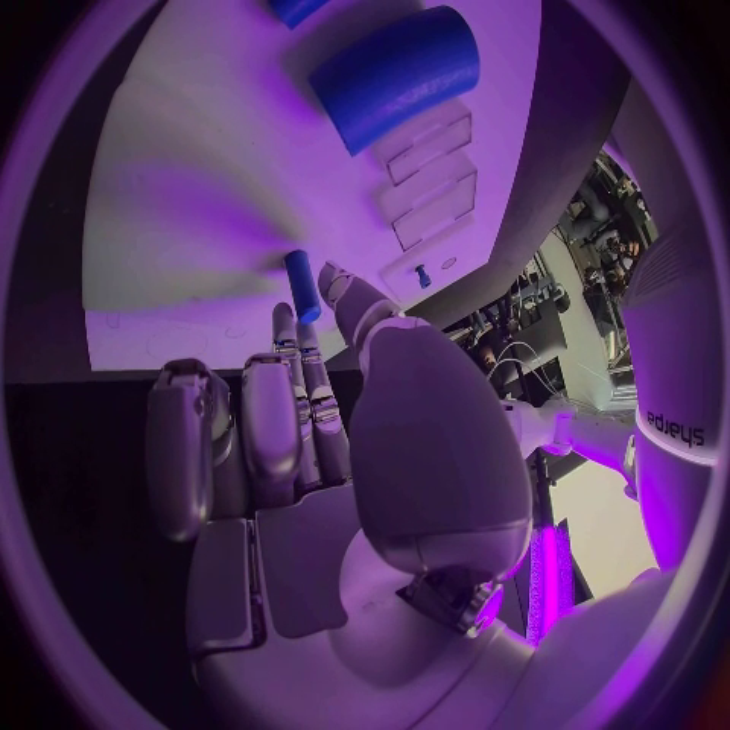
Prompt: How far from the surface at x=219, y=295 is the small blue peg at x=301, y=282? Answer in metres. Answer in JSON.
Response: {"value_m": 0.074}

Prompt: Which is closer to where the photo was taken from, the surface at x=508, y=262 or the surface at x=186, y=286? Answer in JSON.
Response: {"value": "surface at x=186, y=286"}

